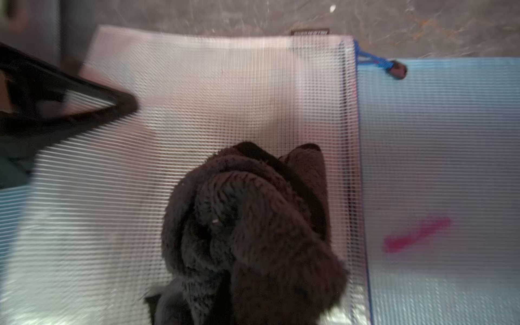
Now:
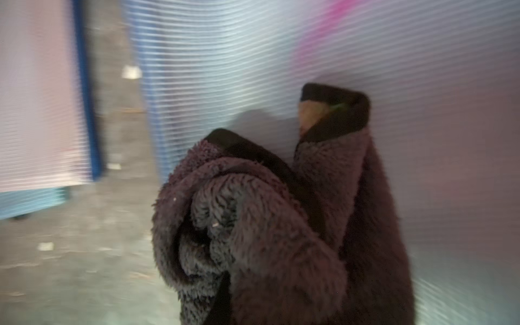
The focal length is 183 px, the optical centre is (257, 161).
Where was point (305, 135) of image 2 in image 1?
moved
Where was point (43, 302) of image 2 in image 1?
out of view
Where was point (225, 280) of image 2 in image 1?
on the gripper
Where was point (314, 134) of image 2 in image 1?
moved
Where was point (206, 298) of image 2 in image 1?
on the gripper
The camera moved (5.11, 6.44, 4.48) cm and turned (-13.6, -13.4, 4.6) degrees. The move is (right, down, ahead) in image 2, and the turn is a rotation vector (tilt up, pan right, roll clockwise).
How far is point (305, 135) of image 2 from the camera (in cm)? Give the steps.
In image 1: it moved, so can't triangulate
Depth by eye ~ 8.7 cm
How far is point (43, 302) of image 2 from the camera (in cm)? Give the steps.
In image 1: out of view, so can't triangulate
Depth by eye ~ 16.2 cm
